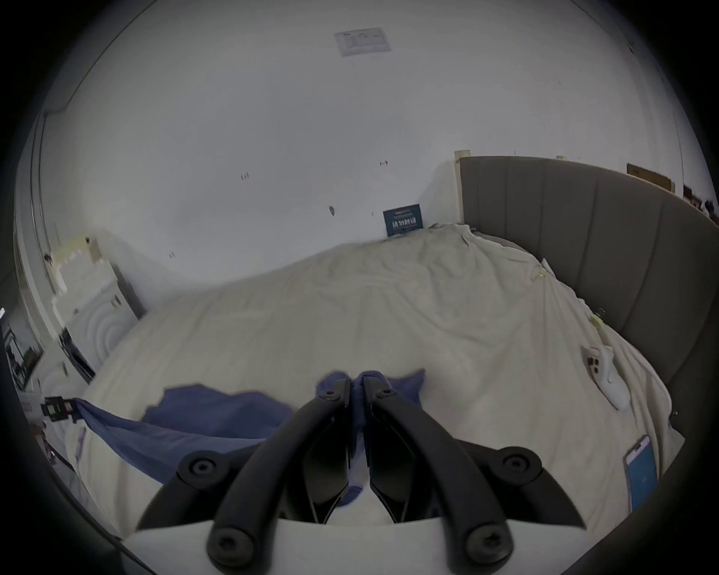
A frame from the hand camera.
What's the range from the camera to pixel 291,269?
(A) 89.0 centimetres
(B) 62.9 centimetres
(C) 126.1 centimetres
(A) 89.0 centimetres
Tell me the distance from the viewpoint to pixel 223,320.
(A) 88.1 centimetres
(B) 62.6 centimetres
(B) 62.6 centimetres
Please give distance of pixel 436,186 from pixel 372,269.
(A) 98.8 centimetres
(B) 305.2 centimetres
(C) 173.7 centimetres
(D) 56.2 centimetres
(D) 56.2 centimetres
